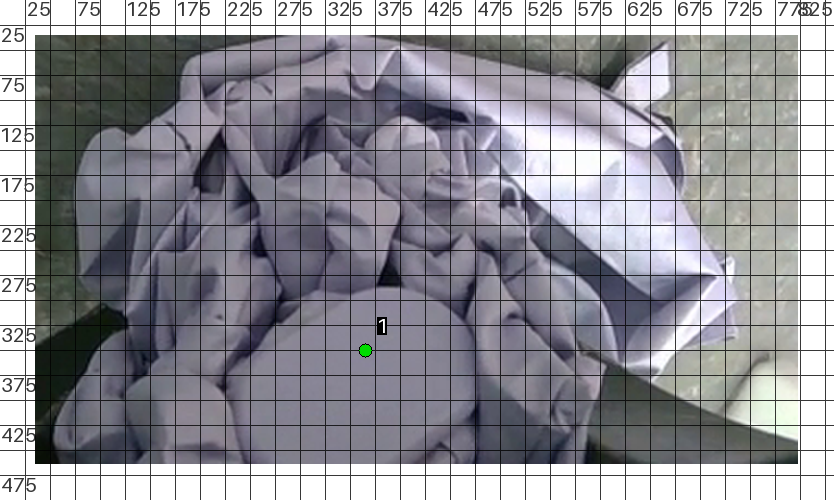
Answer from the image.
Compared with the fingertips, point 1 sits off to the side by 0.6 centimetres to the right.
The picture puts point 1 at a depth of 9.1 centimetres.
